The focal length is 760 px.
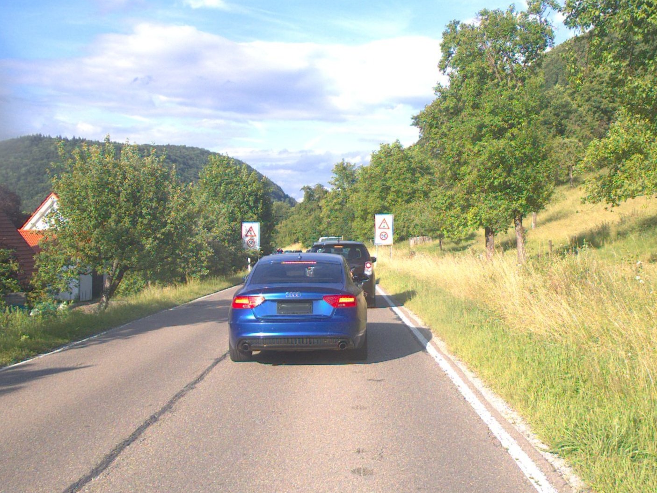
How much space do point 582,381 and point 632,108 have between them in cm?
719

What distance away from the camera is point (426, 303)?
58.5 ft

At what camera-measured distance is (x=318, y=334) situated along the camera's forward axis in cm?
905

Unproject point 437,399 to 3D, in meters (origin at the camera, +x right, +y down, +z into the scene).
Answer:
(1.10, 1.46, 7.54)

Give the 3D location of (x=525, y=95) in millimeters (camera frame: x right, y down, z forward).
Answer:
(6342, -4612, 23968)

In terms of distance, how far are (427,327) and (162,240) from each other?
66.0 ft

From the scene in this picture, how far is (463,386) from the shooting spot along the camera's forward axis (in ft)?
26.7

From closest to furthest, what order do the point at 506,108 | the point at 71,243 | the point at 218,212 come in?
the point at 506,108
the point at 71,243
the point at 218,212

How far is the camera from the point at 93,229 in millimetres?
29139

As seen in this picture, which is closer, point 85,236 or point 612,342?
point 612,342

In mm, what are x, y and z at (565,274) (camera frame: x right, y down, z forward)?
(4339, 483, 13625)

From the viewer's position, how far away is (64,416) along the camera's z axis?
23.1 feet

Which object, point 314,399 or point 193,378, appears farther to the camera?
point 193,378

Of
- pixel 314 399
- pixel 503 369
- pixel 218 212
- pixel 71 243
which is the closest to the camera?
pixel 314 399

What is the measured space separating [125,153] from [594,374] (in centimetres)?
2586

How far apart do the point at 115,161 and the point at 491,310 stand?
20.3 metres

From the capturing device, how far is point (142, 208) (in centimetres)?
2978

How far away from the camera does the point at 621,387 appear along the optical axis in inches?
260

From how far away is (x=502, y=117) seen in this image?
79.8 ft

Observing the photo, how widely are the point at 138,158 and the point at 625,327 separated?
24.3 m

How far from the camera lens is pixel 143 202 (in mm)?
29784

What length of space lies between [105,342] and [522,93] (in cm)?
1689

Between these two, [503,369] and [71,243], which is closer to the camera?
[503,369]
